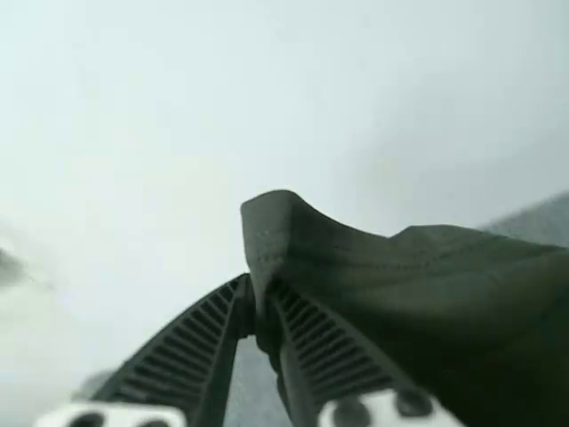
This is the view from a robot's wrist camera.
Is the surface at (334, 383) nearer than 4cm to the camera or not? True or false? False
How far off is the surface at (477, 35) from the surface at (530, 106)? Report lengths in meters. Estimated: 0.103m.
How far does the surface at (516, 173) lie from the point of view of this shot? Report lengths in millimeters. Estimated at 429mm.
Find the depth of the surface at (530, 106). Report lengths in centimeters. Its depth is about 37.3cm.
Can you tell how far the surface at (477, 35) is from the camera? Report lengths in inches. The camera is 12.5in from the surface at (477, 35).
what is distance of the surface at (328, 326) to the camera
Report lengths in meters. Somewhere near 0.101m.
